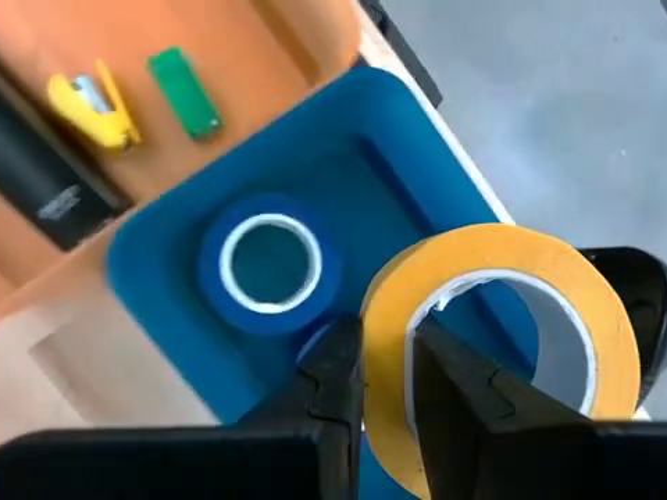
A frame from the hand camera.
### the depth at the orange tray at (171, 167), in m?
0.209 m.

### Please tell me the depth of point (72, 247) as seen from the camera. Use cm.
Somewhere near 17.3 cm.

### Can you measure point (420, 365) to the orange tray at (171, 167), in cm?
approx 16.3 cm

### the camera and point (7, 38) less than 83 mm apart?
no

